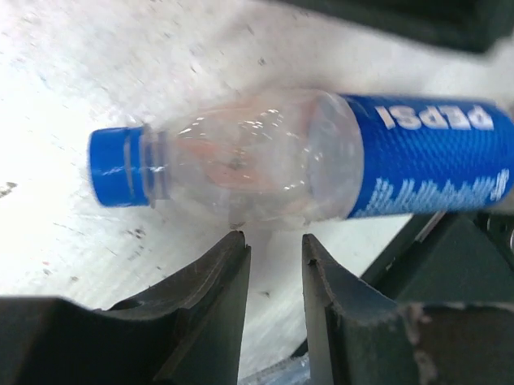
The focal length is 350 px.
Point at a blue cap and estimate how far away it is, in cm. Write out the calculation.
Pixel: (118, 170)
Opposite edges: (114, 127), (120, 206)
Span in pixels = √((120 − 114)² + (206 − 127)²) = 79 px
Real span ≈ 3.1 cm
Depth = focal length × real span / span in pixels = 350 × 3.1 / 79 = 13.7 cm
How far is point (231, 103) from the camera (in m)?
0.167
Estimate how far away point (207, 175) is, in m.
0.130
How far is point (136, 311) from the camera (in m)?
0.064
